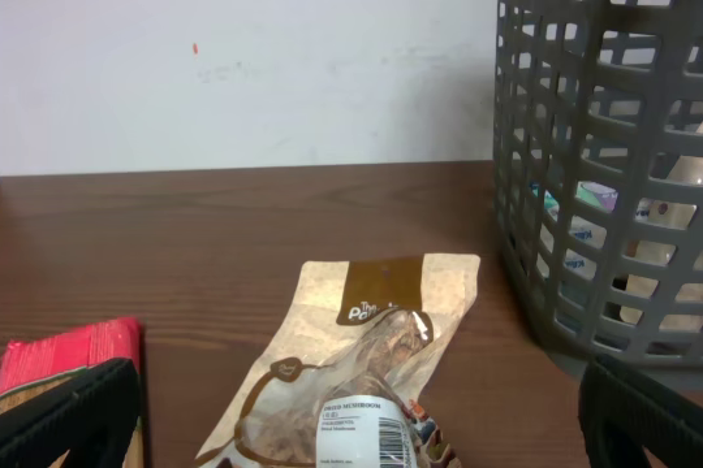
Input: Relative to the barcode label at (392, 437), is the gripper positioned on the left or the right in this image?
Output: left
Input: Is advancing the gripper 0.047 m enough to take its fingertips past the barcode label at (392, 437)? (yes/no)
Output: no
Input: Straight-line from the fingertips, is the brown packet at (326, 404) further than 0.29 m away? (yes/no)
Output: no
